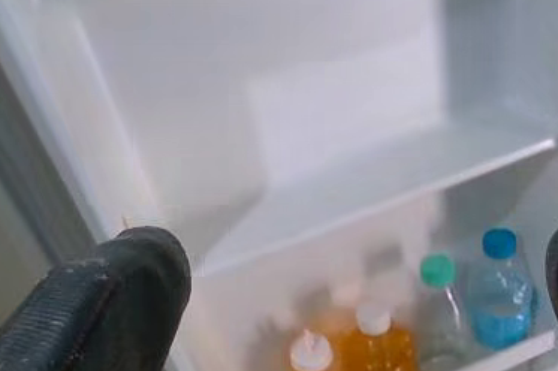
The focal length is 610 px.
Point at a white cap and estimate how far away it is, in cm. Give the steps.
Pixel: (310, 355)
Endpoints: (297, 370), (325, 338)
Span in pixels = sqrt((325 - 297)^2 + (370 - 338)^2) = 43 px
True span: about 3.9 cm
Distance = focal length * true span / span in pixels = 610 * 3.9 / 43 = 55.3 cm
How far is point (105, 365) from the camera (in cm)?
7.0
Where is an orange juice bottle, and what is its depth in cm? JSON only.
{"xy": [379, 355], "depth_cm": 57.7}
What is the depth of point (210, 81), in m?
0.424
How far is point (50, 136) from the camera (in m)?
0.326
